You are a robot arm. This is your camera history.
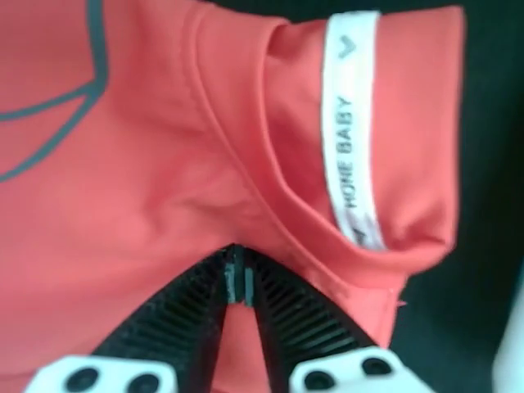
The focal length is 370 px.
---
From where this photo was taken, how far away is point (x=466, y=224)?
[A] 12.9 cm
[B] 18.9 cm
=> [A]
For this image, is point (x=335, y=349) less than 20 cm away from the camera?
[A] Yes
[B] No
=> [A]
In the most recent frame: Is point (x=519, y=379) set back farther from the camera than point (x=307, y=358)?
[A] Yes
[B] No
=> [A]
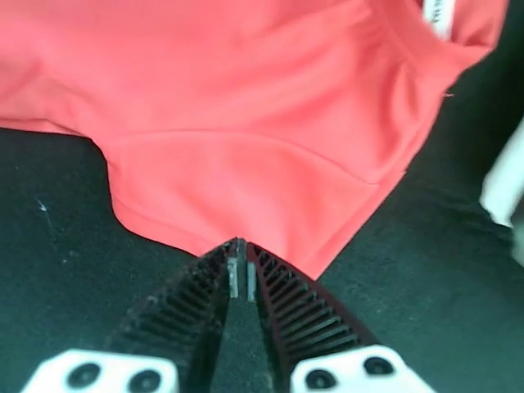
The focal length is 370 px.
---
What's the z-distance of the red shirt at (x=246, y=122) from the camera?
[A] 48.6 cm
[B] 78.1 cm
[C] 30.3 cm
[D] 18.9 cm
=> [D]
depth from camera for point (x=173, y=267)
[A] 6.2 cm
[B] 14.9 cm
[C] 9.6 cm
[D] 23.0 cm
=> [D]
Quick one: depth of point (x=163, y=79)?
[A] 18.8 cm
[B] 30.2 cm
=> [A]
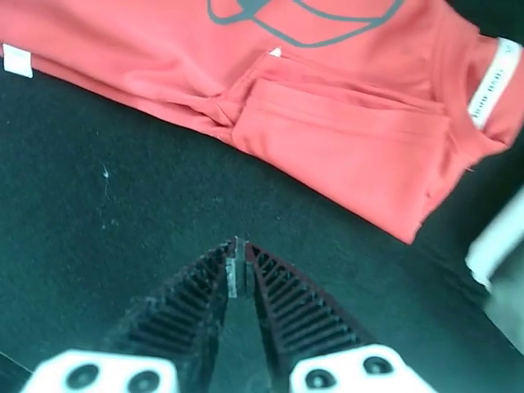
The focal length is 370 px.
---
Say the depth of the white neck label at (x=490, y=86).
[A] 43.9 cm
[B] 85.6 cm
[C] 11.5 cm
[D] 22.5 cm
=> [D]
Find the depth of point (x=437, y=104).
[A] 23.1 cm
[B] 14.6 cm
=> [A]
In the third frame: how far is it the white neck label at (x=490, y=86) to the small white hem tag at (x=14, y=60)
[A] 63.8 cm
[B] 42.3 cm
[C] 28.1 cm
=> [C]
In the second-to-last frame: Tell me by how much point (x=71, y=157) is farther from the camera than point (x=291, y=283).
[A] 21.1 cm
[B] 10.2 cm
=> [B]
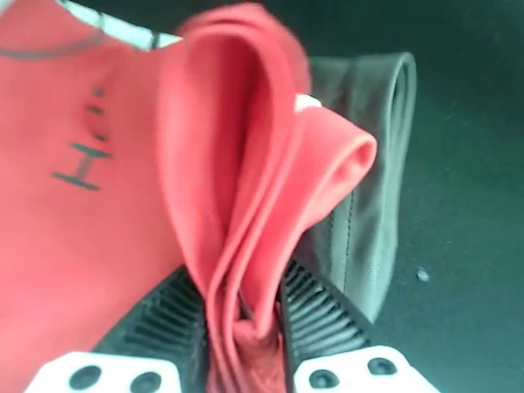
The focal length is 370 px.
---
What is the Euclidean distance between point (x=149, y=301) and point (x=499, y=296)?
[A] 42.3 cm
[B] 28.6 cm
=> [B]
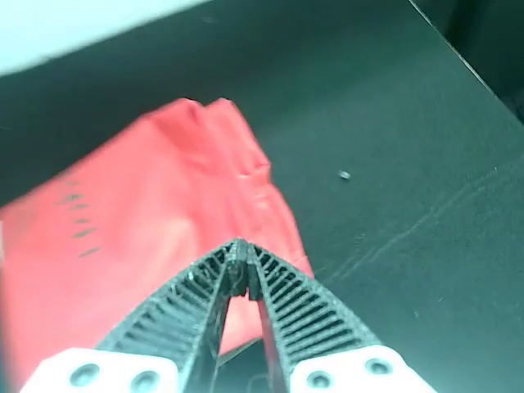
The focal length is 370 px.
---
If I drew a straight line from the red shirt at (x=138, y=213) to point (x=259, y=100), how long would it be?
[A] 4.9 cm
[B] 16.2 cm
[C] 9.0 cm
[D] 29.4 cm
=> [B]
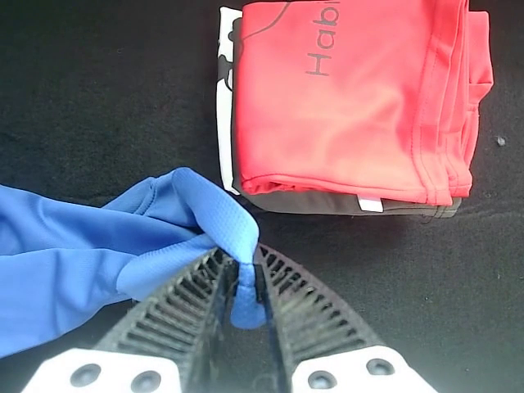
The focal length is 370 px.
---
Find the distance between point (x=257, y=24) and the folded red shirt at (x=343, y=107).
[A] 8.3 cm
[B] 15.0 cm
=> [A]
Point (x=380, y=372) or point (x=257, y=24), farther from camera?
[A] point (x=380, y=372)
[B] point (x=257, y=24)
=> [B]
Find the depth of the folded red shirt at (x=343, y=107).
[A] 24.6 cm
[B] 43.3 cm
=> [A]
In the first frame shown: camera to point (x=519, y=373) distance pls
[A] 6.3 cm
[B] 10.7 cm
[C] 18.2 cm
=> [B]
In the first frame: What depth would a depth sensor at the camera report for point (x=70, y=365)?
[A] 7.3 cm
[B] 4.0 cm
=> [A]
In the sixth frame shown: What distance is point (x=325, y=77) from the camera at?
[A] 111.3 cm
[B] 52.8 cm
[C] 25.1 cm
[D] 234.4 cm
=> [C]
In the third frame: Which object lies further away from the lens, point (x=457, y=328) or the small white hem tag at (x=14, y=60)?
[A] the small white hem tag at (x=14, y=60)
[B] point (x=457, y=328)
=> [B]
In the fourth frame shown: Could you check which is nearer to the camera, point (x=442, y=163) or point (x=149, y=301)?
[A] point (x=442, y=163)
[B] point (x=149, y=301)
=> [B]
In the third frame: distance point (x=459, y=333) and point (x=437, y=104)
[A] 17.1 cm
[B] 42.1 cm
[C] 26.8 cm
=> [A]
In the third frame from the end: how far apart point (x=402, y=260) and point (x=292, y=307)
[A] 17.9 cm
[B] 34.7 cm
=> [A]
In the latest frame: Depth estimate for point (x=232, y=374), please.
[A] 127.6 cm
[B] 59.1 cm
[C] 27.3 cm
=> [C]
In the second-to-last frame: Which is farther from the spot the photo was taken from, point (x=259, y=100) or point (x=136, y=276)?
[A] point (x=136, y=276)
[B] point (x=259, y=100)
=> [B]
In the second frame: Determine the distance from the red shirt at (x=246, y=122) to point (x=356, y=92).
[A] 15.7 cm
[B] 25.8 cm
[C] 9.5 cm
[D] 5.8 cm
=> [D]
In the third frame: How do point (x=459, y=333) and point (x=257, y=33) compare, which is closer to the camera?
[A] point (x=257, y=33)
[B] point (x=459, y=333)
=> [A]
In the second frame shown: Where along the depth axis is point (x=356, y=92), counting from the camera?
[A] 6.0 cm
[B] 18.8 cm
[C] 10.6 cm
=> [B]
